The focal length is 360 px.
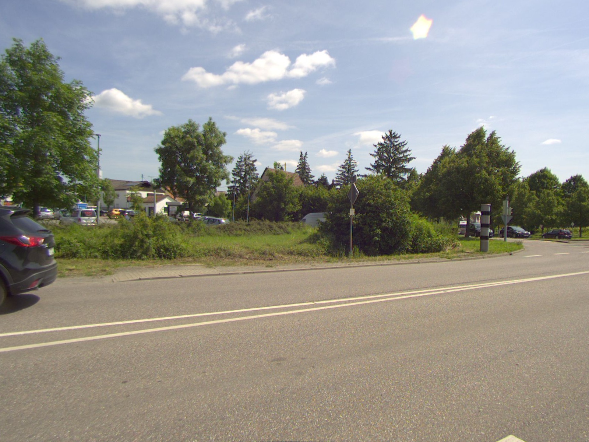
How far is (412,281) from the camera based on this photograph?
8.96 metres

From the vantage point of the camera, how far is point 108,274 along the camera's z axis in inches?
355

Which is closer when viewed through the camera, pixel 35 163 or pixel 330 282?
pixel 330 282

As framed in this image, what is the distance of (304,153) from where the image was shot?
238 ft

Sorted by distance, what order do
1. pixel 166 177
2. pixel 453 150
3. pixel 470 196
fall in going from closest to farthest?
pixel 166 177, pixel 470 196, pixel 453 150

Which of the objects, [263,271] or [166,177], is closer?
[263,271]

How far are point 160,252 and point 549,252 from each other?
19039 mm

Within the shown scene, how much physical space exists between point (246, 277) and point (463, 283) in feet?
17.5

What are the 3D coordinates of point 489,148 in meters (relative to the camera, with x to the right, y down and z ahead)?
(17.22, -6.11, 32.21)

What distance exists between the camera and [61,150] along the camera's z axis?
67.2 feet

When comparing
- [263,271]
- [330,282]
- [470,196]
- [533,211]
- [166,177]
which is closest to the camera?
[330,282]

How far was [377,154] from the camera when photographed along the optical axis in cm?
6538

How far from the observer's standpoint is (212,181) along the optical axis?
2606 centimetres

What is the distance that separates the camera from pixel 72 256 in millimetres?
5839

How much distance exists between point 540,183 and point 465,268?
275 feet

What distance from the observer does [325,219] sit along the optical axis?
69.8ft

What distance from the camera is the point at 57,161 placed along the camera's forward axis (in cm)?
2092

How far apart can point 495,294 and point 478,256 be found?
909 centimetres

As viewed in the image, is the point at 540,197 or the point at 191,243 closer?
the point at 191,243

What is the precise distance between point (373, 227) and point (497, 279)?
33.3 ft

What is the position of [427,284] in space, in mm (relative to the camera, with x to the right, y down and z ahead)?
(3184, 1451, 8662)

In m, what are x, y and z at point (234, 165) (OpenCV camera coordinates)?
(-11.73, -10.40, 71.11)

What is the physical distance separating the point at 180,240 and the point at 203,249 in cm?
110
